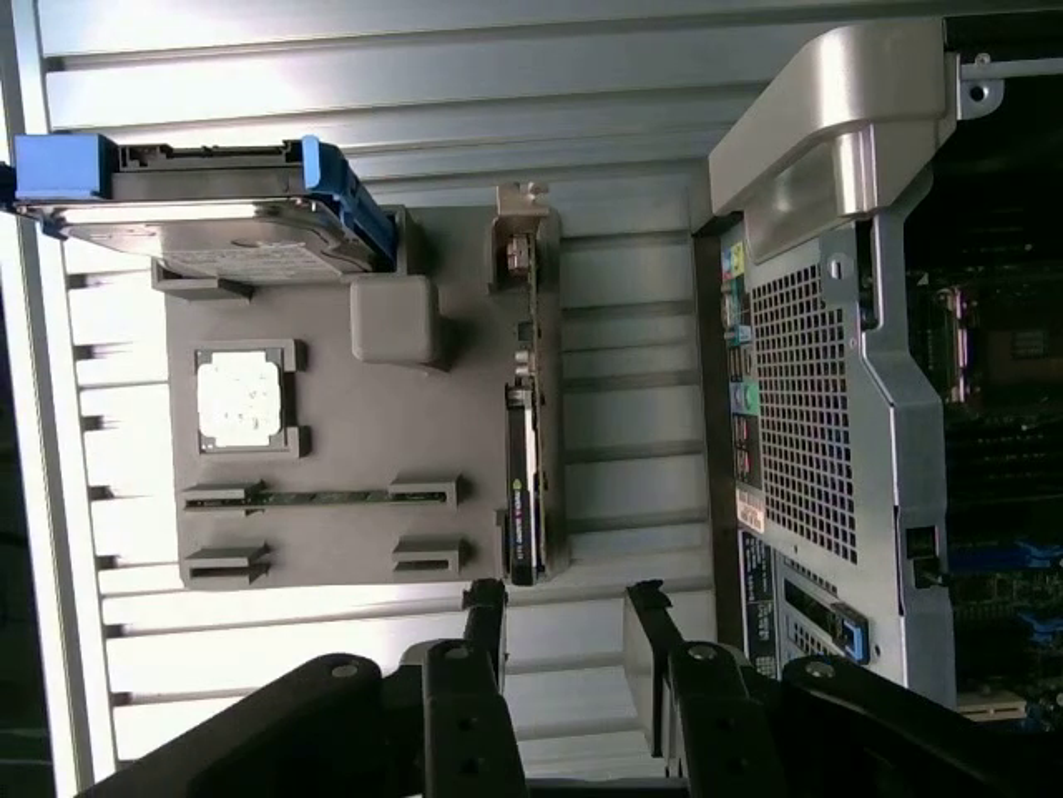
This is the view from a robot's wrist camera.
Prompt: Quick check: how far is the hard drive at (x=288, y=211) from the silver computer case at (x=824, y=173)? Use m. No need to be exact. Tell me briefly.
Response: ~0.18 m

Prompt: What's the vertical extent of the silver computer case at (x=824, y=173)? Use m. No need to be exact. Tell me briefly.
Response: It stands 0.17 m high.

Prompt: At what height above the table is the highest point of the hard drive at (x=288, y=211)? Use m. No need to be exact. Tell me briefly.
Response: Its top is 0.17 m up.

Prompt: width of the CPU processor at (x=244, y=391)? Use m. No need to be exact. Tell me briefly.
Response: roughly 0.05 m

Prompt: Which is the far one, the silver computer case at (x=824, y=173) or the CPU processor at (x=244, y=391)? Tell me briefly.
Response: The CPU processor is more distant.

